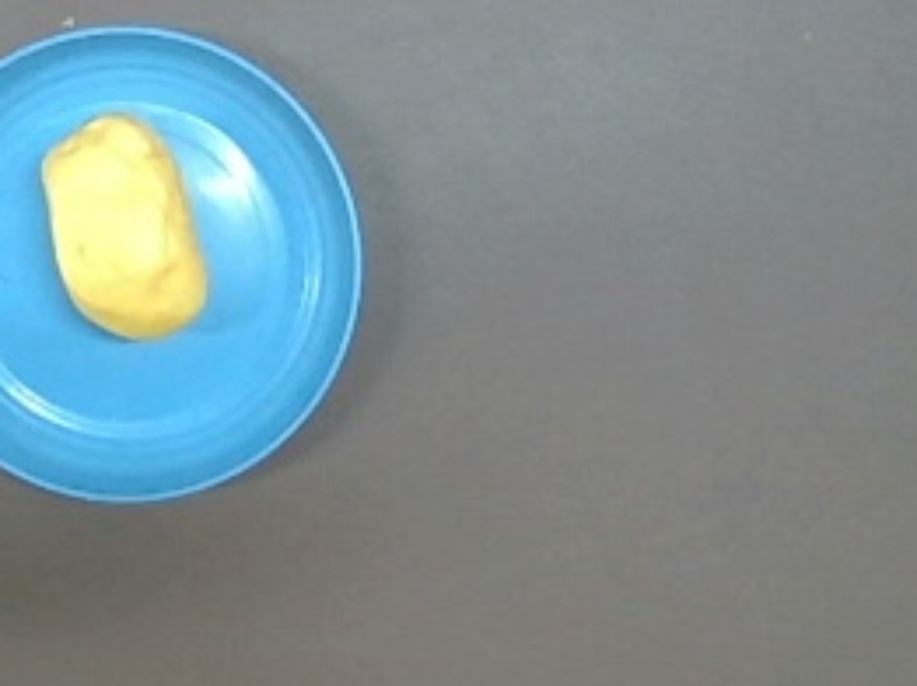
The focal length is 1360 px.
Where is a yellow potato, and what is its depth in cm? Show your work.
Pixel: (127, 246)
Edges: (95, 121), (149, 339)
Apparent size = √((149 − 95)² + (339 − 121)²) = 225 px
True size ≈ 9.1 cm
Depth = focal length × true size ÷ apparent size = 1360 × 9.1 ÷ 225 = 55.0 cm
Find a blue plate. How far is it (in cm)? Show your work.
Pixel: (96, 414)
Edges: (122, 29), (122, 498)
Apparent size = 498 − 29 = 469 px
True size ≈ 19.7 cm
Depth = focal length × true size ÷ apparent size = 1360 × 19.7 ÷ 469 = 57.1 cm
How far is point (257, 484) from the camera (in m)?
0.588
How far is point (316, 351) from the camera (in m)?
0.567
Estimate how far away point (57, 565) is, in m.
0.592
